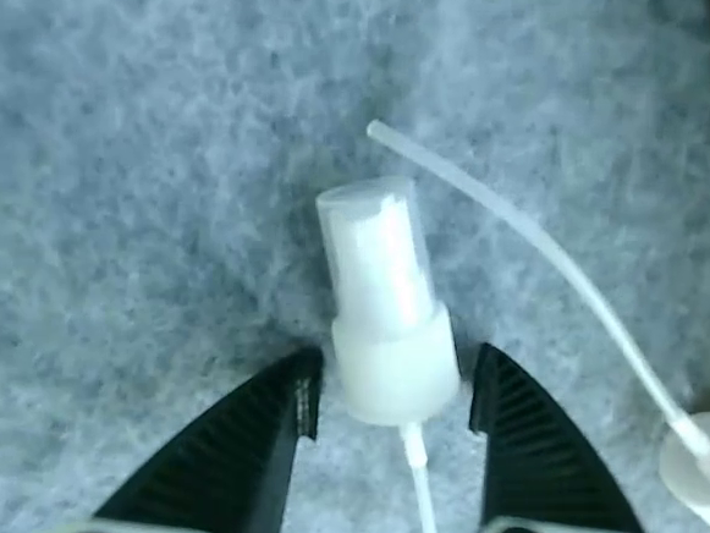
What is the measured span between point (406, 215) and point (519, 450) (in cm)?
4.4

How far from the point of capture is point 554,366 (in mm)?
122

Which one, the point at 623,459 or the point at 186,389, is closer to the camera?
the point at 186,389

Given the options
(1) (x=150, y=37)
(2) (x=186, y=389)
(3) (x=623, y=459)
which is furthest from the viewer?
(3) (x=623, y=459)

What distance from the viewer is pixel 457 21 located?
3.76 inches

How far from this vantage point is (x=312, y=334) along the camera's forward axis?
11.2 cm

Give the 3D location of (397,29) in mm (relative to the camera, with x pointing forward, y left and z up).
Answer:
(95, -7, 41)

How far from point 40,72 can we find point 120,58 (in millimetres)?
13

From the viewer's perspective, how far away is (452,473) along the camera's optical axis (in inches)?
5.06

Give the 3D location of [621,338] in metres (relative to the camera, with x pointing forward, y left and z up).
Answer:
(0.122, -0.059, -0.016)

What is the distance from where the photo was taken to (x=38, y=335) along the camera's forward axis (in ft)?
0.345

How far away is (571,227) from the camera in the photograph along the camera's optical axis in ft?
0.365

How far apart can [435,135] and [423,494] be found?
8.3 cm

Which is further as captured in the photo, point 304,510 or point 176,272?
point 304,510

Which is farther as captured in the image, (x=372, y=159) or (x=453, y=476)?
(x=453, y=476)

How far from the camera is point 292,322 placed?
0.363 feet

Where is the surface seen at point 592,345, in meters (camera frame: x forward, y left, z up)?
(0.121, -0.052, -0.017)

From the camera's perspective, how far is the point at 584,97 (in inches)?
4.04

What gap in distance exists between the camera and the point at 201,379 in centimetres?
11.2

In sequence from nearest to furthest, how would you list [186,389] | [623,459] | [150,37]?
[150,37], [186,389], [623,459]

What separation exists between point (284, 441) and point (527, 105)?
0.076 m

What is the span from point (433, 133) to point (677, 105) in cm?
4.8

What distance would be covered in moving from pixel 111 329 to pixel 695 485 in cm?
12.7
